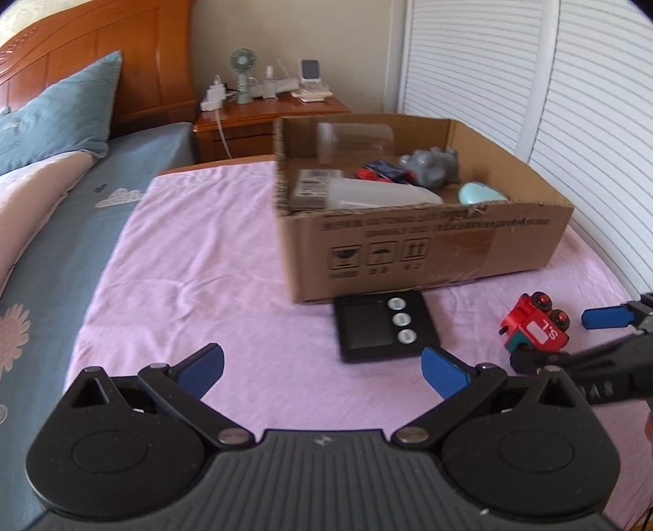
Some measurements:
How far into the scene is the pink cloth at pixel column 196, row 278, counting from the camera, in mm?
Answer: Close to 239 millimeters.
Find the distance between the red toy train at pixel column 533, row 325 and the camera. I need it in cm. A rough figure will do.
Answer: Estimated at 17 centimeters.
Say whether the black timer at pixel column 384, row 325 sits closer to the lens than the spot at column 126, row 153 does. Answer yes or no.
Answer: Yes
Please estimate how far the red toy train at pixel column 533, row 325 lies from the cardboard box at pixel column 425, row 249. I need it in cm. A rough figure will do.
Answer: approx 10 centimeters
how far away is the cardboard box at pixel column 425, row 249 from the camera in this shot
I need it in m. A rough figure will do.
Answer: Roughly 0.20 meters.
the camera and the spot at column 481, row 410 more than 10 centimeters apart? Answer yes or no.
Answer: No
